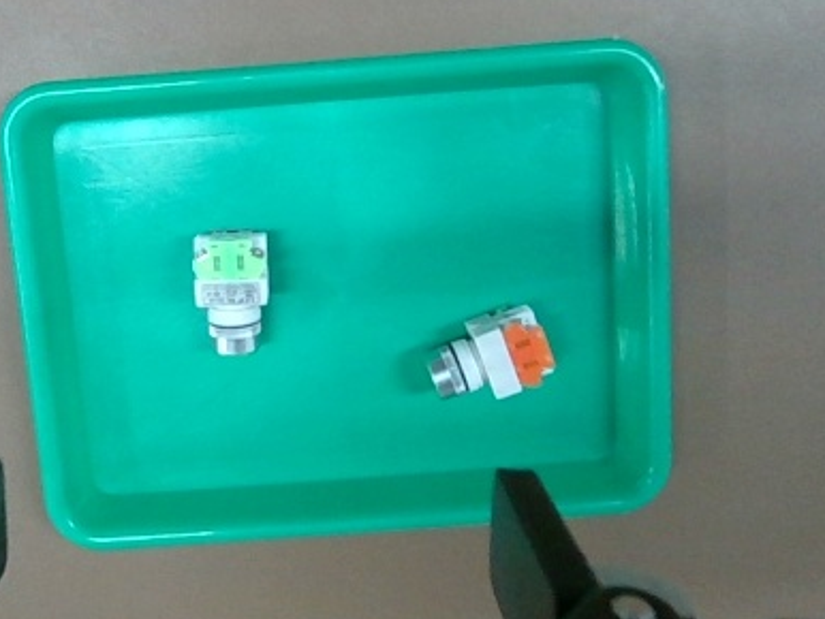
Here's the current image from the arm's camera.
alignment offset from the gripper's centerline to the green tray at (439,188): 0.084 m to the right and 0.045 m up
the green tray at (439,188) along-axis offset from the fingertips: 0.287 m
